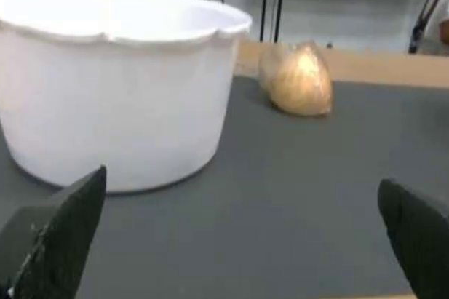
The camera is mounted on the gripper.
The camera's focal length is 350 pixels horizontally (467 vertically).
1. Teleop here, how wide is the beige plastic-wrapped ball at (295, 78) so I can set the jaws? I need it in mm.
I'd put it at 84 millimeters.
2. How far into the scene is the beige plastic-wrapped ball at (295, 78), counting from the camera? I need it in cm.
It's about 42.4 centimeters away.
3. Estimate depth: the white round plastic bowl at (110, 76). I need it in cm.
The white round plastic bowl at (110, 76) sits about 22.6 centimeters away.
